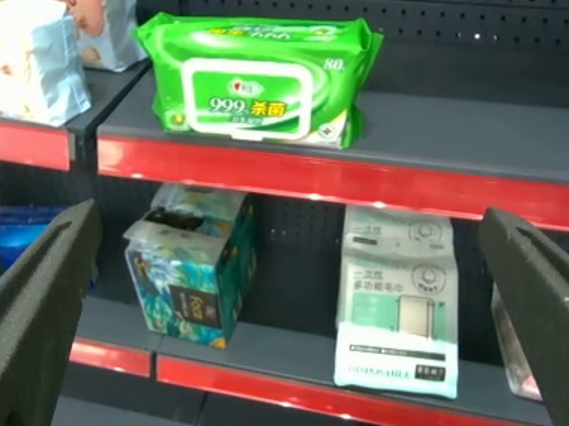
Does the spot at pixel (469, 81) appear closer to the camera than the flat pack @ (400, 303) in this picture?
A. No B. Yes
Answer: B
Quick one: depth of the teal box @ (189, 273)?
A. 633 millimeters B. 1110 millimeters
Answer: A
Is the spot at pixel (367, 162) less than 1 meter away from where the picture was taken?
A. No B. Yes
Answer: B
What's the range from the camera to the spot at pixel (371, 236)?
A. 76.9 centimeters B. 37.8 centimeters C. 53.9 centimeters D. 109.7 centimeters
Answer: A
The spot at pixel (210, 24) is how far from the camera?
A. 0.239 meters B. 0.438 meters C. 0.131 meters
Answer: B
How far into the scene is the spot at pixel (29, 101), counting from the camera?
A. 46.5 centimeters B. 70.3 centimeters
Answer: A
